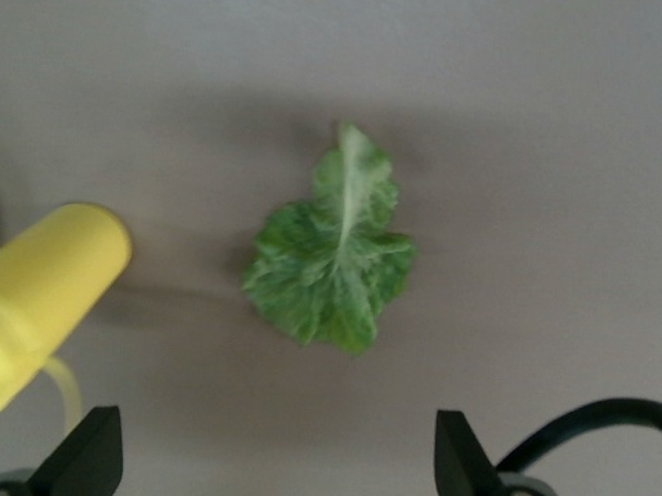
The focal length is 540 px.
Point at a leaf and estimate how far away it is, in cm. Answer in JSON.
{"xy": [325, 271], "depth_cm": 38.4}
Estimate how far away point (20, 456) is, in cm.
46.3
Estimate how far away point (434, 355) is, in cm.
42.6
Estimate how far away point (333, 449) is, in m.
0.458
